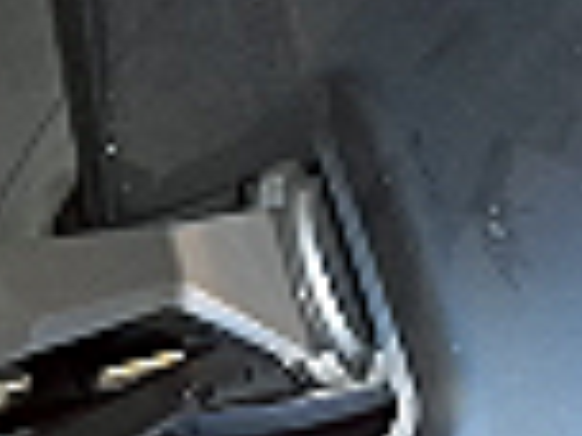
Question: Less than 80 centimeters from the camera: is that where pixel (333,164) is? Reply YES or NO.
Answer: YES

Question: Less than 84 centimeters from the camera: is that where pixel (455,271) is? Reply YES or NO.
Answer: YES

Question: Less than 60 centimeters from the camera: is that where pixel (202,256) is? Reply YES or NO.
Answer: YES

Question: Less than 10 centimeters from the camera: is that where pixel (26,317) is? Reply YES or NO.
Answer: NO

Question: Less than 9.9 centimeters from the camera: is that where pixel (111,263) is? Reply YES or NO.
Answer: NO

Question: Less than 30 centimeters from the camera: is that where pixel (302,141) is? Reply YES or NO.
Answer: NO

